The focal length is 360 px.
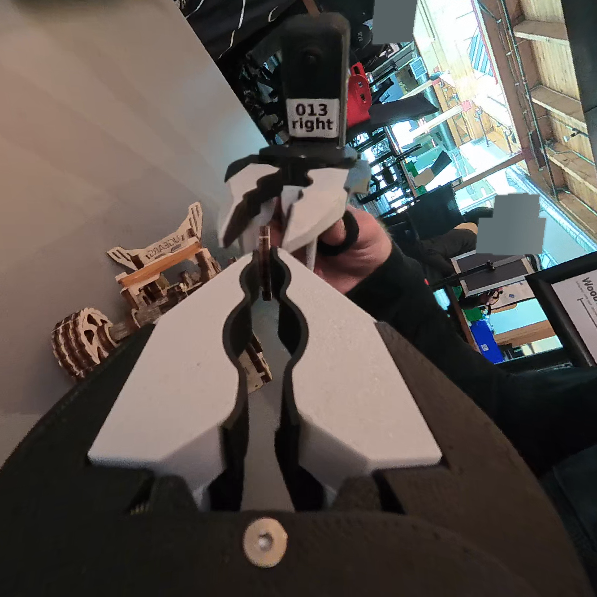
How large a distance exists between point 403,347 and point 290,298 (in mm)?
33

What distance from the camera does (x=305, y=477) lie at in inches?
10.24

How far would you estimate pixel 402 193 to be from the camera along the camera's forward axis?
4.87 metres

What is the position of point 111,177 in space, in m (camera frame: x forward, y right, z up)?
(0.214, -0.118, 0.077)

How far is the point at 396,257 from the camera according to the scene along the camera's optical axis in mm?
336

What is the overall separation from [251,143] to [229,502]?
397mm

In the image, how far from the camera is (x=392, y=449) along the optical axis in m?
0.07

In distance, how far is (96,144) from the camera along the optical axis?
0.21m

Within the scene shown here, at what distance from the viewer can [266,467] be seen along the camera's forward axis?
9.53 inches

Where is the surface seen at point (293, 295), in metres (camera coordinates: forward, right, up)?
(0.106, -0.002, 0.001)

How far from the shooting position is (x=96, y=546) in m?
0.05

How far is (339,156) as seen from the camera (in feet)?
0.84

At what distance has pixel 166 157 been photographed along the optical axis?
27.5cm

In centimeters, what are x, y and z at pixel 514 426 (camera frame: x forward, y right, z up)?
(35.3, 19.4, -11.6)
